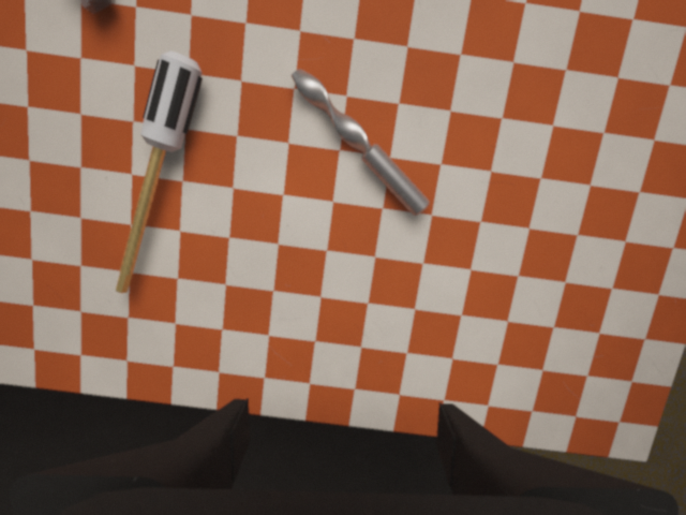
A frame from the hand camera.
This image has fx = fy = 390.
measured depth of the screwdriver near x=163, y=136 (meters): 0.170
sensor-to-point x=588, y=307 distance (meters): 0.203
point x=652, y=192 camera distance (meters): 0.191
point x=285, y=105 distance to camera (meters): 0.183
spatial distance the screwdriver near x=163, y=136 to point x=479, y=195 (meters): 0.149
distance camera to point x=225, y=113 (meters): 0.184
estimated depth of point x=348, y=111 (meters): 0.183
